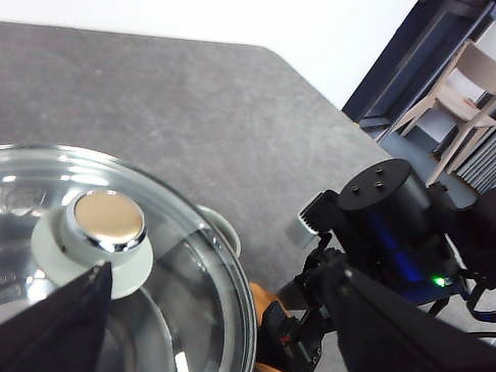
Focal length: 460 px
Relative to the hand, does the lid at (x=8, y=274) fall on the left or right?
Left.

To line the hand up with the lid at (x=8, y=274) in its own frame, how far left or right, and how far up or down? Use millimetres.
Left by 155 mm, down by 112 mm.

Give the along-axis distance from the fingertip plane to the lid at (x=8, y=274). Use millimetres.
182 mm.

